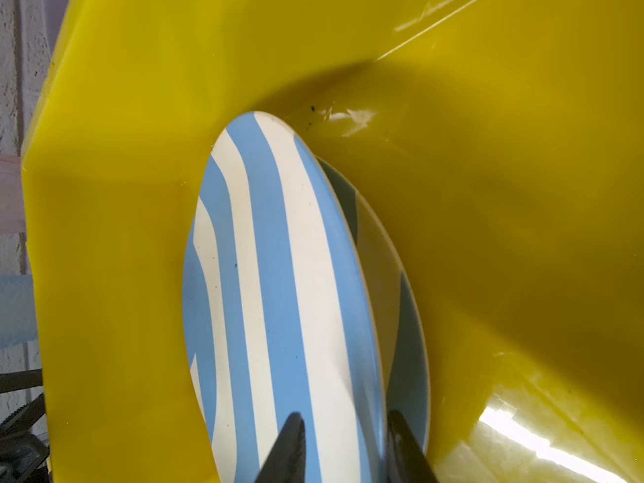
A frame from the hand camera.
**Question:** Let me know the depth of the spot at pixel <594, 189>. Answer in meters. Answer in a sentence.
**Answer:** The spot at pixel <594, 189> appears at a camera distance of 0.090 m.

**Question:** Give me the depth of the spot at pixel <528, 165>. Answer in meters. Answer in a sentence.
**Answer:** The depth at the spot at pixel <528, 165> is 0.101 m.

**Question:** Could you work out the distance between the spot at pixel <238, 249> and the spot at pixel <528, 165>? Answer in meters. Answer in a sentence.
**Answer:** Going straight from the spot at pixel <238, 249> to the spot at pixel <528, 165> covers 0.127 m.

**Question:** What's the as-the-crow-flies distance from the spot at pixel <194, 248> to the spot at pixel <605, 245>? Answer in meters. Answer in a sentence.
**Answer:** The spot at pixel <194, 248> and the spot at pixel <605, 245> sit about 0.208 m from each other.

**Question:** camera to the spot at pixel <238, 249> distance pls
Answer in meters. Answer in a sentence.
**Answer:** The range from the camera to the spot at pixel <238, 249> is 0.166 m.

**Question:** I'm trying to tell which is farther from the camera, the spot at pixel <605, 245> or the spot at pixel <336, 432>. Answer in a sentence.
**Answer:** Of the spot at pixel <605, 245> and the spot at pixel <336, 432>, the one sitting further away is the spot at pixel <336, 432>.

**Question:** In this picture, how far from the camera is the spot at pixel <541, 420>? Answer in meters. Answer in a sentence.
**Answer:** The distance from the camera to the spot at pixel <541, 420> is 0.103 m.

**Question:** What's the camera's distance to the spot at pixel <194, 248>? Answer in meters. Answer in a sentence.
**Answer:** Relative to the camera, the spot at pixel <194, 248> sits at a depth of 0.219 m.

